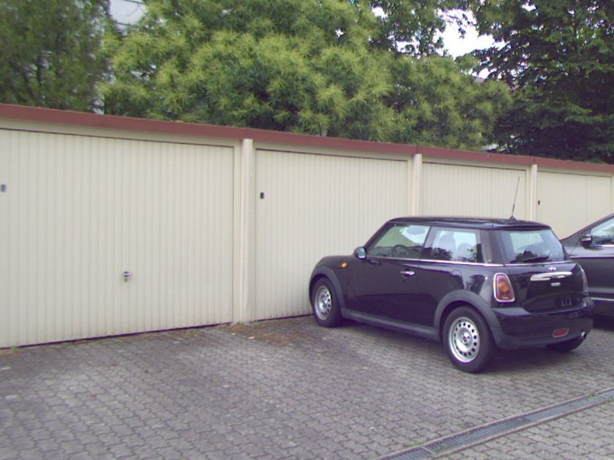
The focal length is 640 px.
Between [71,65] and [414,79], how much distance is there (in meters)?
6.63

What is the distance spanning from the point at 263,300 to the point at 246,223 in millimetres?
1014

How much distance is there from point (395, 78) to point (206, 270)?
7548 millimetres

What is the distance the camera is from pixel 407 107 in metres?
13.1

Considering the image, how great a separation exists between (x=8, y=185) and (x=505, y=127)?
735 inches

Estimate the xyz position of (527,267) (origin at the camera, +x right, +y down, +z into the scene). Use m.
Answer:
(2.10, 0.35, 5.88)

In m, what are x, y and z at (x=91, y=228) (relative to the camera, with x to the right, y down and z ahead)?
(-2.30, -0.02, 7.40)

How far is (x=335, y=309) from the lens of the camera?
781 cm

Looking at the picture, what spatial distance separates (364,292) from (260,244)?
1.81 meters

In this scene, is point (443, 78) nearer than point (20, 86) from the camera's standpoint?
No

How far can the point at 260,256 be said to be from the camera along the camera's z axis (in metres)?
8.49

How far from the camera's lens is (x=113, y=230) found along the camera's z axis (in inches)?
297

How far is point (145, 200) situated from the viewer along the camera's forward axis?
25.2ft

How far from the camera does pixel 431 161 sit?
10020mm

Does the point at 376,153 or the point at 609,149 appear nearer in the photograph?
the point at 376,153

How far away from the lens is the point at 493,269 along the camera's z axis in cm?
577

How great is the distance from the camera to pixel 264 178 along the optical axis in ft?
27.8

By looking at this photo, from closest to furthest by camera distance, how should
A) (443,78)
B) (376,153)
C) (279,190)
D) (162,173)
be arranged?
(162,173) → (279,190) → (376,153) → (443,78)

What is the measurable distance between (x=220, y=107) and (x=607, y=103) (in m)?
14.2

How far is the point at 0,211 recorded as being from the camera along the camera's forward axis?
695 cm

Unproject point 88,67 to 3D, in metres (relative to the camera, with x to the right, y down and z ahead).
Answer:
(-3.96, -2.88, 12.44)

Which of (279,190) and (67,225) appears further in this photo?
(279,190)

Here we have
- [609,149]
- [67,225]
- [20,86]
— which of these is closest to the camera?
[67,225]
